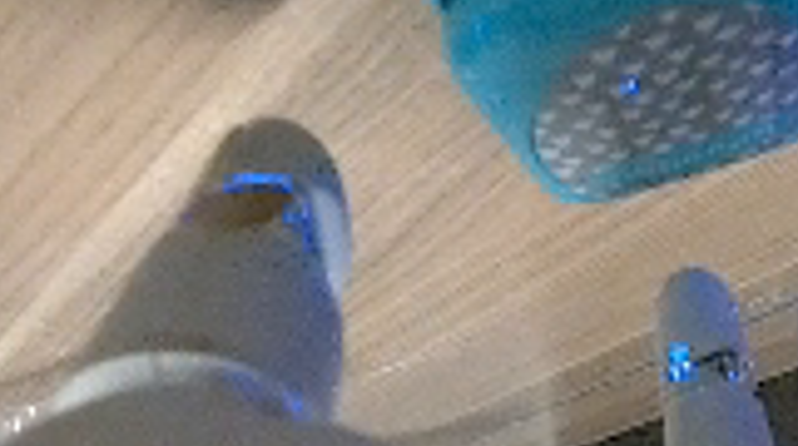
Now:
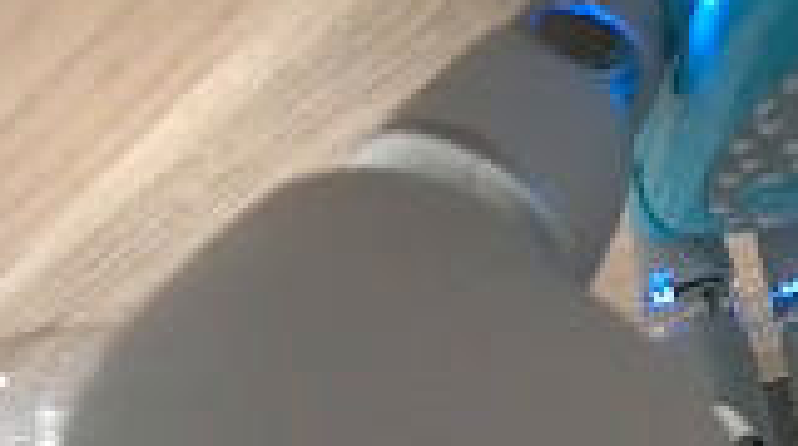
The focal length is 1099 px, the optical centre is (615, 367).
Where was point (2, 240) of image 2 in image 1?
[21, 280]
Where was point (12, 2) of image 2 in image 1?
[11, 72]
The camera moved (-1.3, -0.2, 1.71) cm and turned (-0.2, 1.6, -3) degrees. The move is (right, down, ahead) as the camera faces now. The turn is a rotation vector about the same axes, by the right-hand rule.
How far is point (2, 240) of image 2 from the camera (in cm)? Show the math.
Match in image 1: (21, 280)
Lens distortion: small, but non-square pixels can throw off triangulation
Depth ≈ 21.6 cm
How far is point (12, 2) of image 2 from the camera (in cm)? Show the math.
Match in image 1: (11, 72)
Lens distortion: small, but non-square pixels can throw off triangulation
Depth ≈ 13.6 cm
